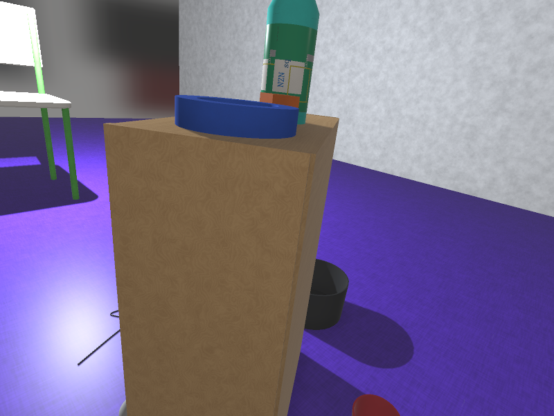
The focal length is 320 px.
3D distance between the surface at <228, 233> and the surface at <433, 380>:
76.7 centimeters
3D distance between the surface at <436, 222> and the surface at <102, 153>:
241.6 centimeters
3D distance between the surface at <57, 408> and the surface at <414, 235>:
150.6 centimeters
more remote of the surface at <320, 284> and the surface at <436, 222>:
the surface at <436, 222>
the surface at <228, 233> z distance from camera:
25.1 centimeters
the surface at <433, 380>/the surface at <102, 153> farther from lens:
the surface at <102, 153>
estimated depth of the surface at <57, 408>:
60.8 centimeters
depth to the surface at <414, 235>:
159.9 centimeters
